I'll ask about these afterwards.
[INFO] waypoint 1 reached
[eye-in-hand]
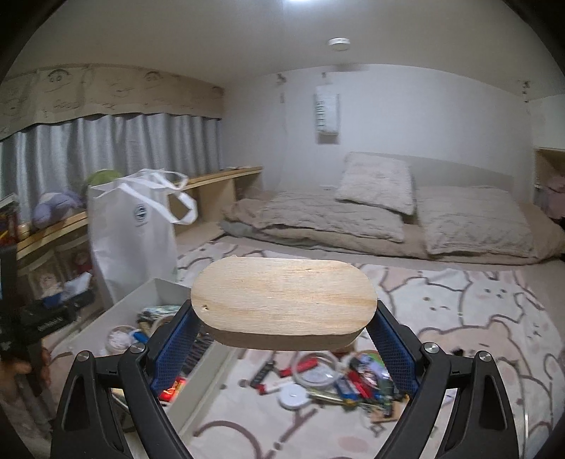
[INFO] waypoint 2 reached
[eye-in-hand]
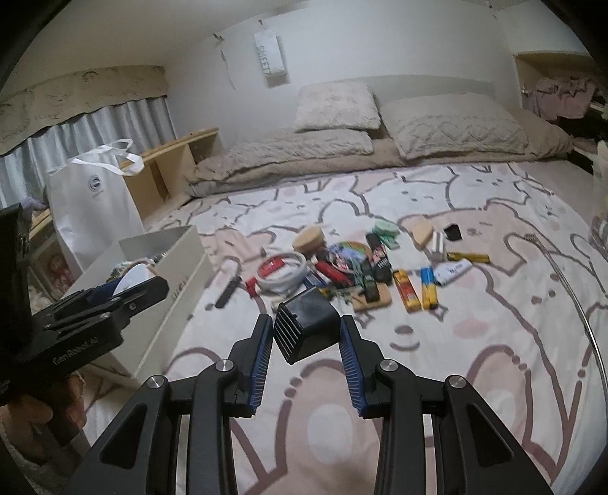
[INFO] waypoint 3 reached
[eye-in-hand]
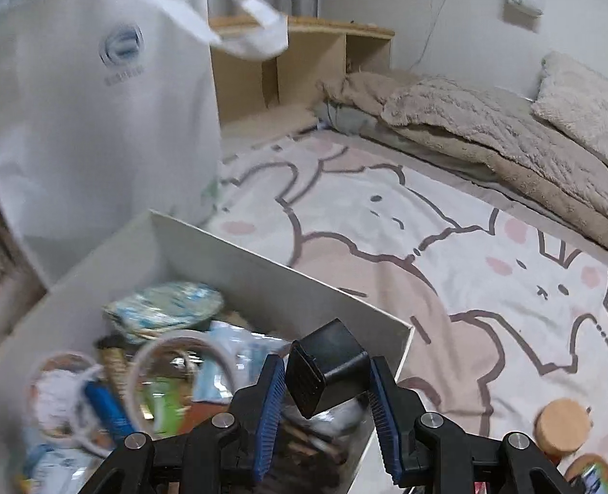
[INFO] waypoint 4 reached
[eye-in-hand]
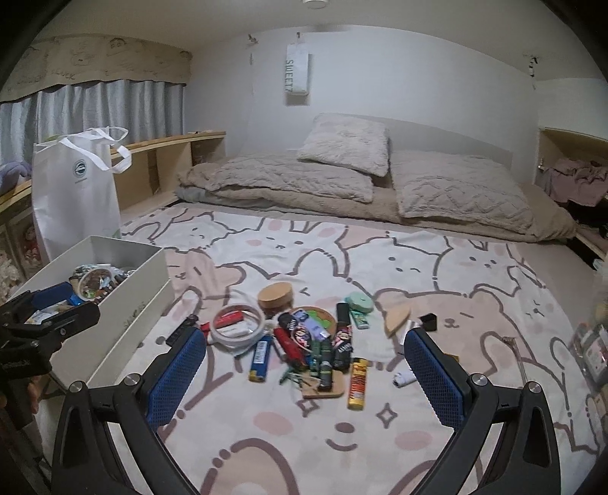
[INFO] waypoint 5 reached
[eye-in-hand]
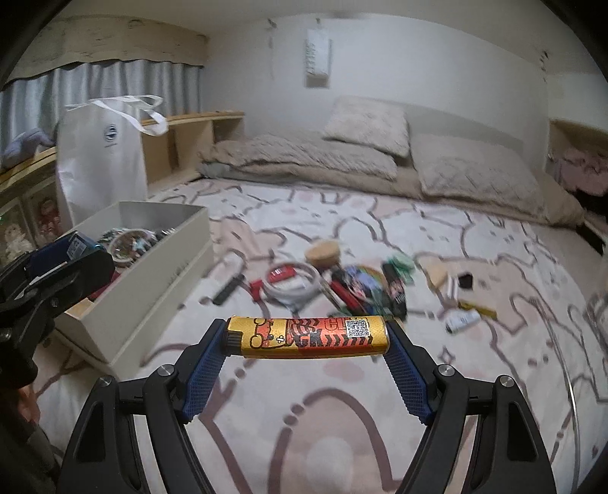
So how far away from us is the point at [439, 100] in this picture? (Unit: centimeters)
88.2 cm
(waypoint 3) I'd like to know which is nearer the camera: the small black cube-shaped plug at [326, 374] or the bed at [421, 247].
the small black cube-shaped plug
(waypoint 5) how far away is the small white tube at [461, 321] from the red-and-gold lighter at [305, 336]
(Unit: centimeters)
30.6 cm
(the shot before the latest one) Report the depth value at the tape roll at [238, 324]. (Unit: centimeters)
36.4 cm
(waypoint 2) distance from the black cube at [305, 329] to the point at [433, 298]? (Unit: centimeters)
23.8 cm
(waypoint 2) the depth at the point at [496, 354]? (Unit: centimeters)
18.1 cm
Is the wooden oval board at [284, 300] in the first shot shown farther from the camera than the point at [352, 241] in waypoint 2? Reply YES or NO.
NO
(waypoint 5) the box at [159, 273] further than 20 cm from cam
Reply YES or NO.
YES
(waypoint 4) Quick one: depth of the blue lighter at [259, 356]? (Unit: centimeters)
31.1 cm
